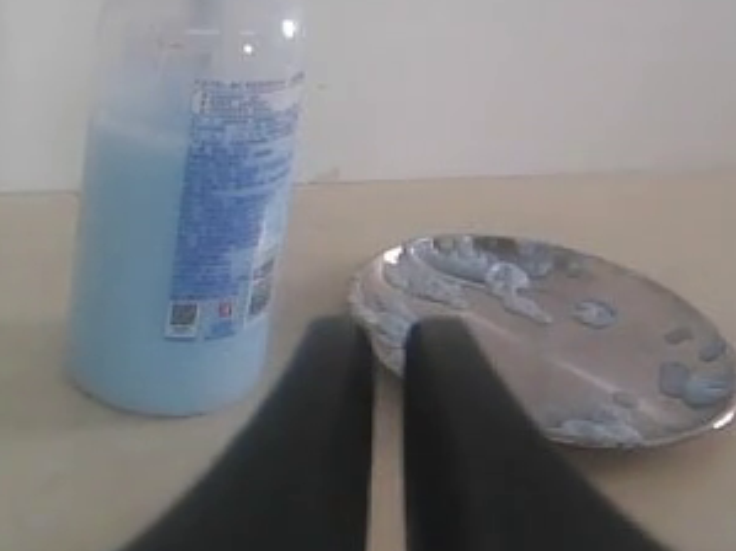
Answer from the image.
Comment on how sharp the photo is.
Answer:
The photo is soft and slightly blurry, so the small print can't be read clearly.
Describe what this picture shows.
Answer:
A clear bottle partly filled with light blue liquid stands beside a metal plate with bluish-grey smears on a beige surface, with two dark gripper fingers in front.
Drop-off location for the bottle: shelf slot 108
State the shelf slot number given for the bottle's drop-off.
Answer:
The bottle's drop-off is shelf slot 108.
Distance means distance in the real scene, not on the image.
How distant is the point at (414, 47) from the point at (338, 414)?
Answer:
70.5 cm.
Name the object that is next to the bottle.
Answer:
A round, shiny metal plate is next to the bottle.
